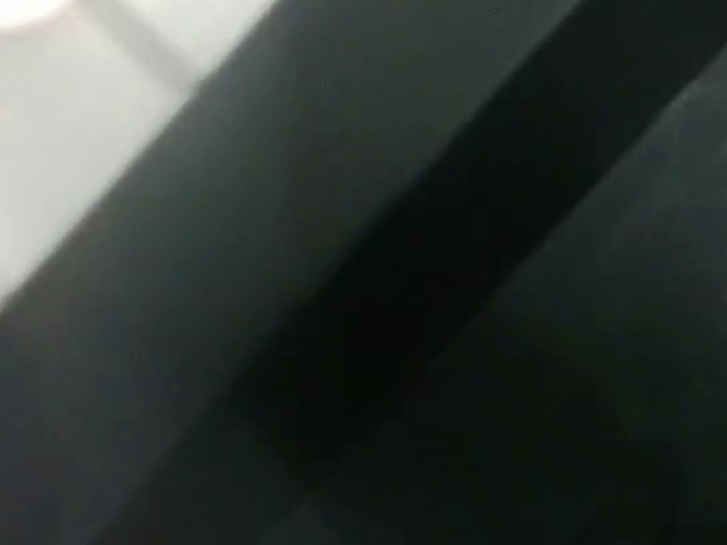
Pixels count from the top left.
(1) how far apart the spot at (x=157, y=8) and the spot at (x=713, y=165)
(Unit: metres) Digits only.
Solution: 0.079
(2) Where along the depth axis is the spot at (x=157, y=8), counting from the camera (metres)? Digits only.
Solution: 0.174
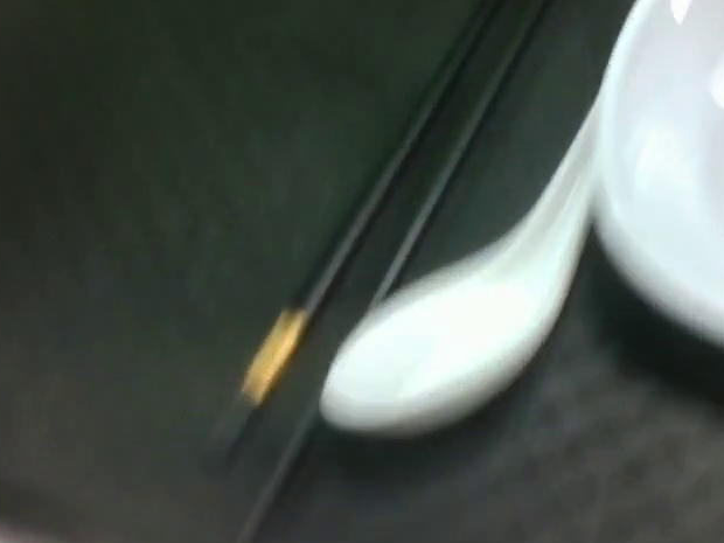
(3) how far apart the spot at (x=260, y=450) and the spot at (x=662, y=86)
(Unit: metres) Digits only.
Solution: 0.134
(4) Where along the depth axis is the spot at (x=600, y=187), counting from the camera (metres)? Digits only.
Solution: 0.243
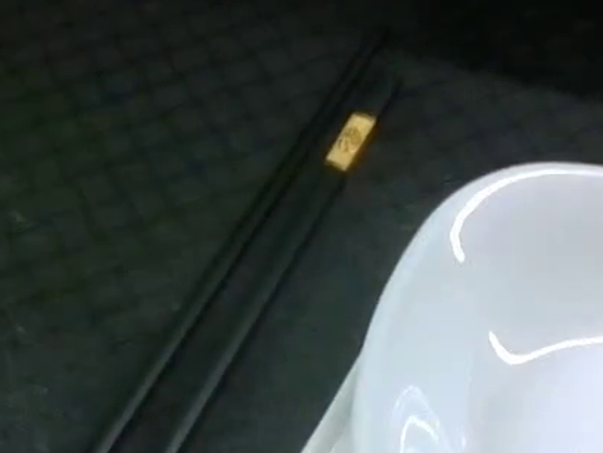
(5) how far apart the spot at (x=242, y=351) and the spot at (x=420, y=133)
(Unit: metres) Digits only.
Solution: 0.085
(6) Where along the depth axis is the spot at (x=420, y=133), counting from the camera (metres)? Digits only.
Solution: 0.371
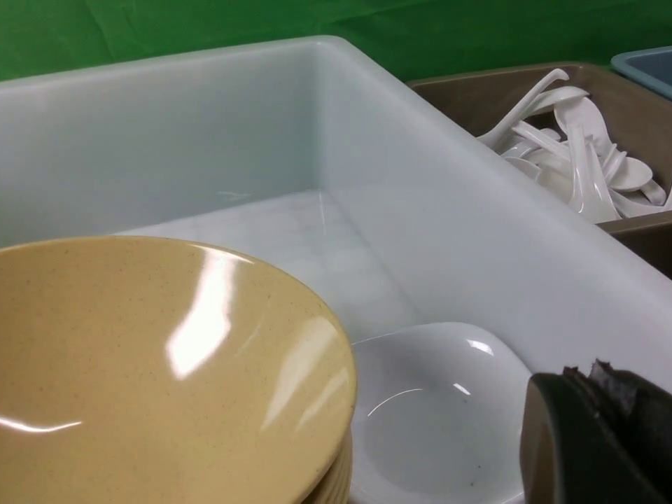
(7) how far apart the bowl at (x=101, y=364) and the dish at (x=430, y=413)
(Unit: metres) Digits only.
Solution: 0.187
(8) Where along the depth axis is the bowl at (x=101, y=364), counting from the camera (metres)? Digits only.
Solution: 0.349
